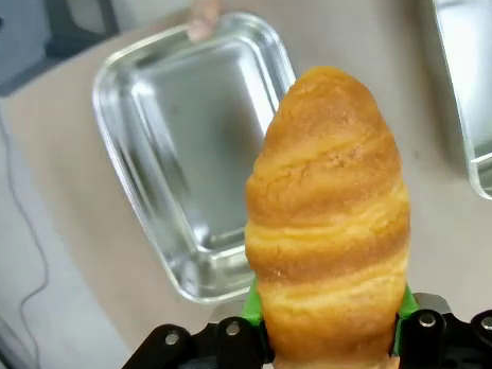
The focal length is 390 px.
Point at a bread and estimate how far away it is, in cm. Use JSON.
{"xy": [328, 222], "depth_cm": 10.4}
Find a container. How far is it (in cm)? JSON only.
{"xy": [189, 147], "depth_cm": 29.1}
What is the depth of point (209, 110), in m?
0.286
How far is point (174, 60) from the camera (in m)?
0.266
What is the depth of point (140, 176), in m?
0.259
